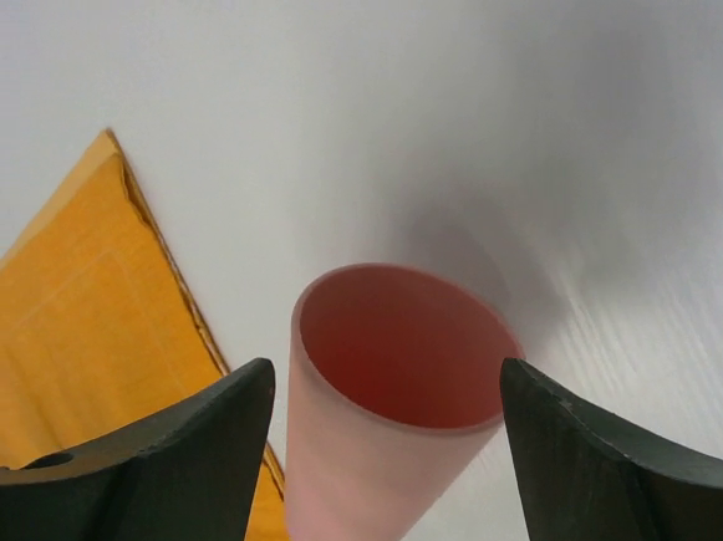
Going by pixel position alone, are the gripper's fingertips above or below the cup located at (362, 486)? above
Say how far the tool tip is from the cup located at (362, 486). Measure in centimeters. 3.7cm
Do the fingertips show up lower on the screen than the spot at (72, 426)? no
